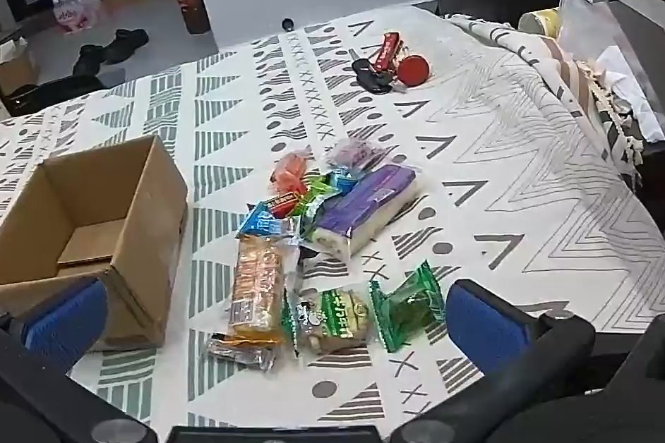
Q1. If the red fob tows the blue packet @ (x=263, y=219) behind it, which way is the pair heading in the image, right or left? Return JSON.
A1. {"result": "right"}

Q2. Which of the purple pack @ (x=366, y=208) or the red fob sits with a smaller gap to the image's upper border? Return JSON.
A2. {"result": "the red fob"}

Q3. As a shutter curtain closes across the frame starting from the right, which is hidden last, the purple pack @ (x=366, y=208) or the orange cracker pack @ (x=255, y=282)? Return JSON.
A3. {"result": "the orange cracker pack"}

Q4. If the orange cracker pack @ (x=255, y=282) is ranked as less distant from the camera than the red fob, is that ranking correct or wrong? Return JSON.
A4. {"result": "correct"}

Q5. Looking from the camera, where would a wedge on the red fob stop it from drifting sideways into the orange cracker pack @ (x=255, y=282), right or left? Return JSON.
A5. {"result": "left"}

Q6. Reading the image from its right edge, does the purple pack @ (x=366, y=208) come later than the blue packet @ (x=263, y=219)? Return JSON.
A6. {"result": "no"}

